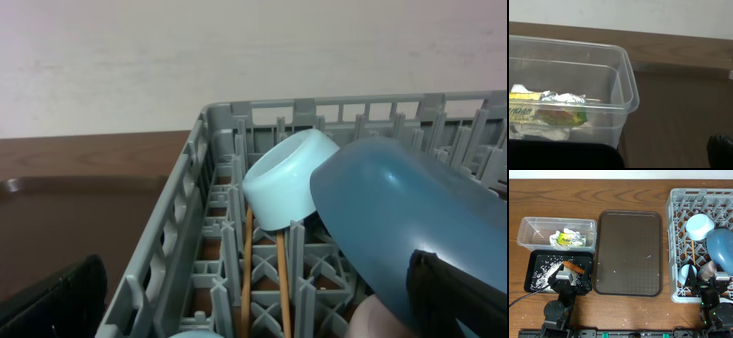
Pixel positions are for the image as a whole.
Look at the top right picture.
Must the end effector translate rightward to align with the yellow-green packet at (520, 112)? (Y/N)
N.

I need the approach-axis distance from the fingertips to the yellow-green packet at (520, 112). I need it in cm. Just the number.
10.7

